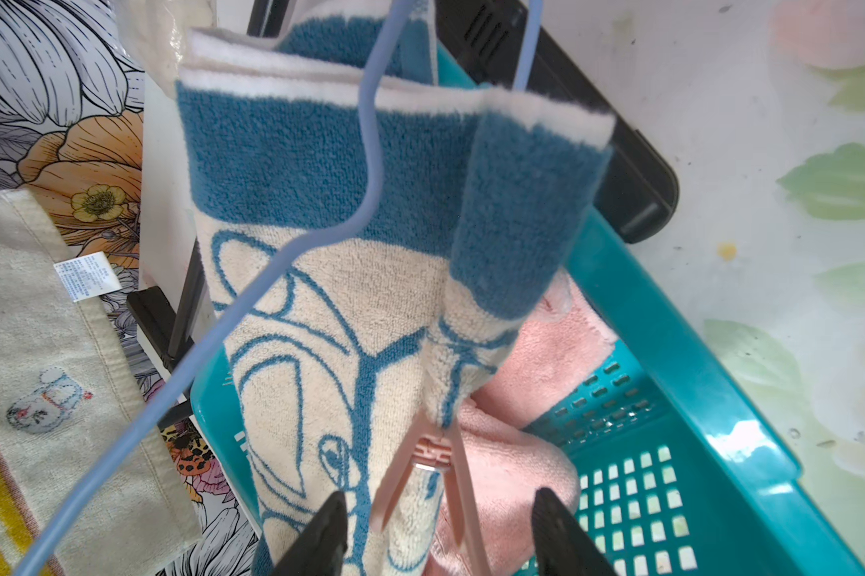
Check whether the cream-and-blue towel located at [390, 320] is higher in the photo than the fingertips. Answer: Yes
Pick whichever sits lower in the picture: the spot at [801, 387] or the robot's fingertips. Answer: The robot's fingertips
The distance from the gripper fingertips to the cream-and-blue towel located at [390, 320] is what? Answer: Approximately 0.074 m
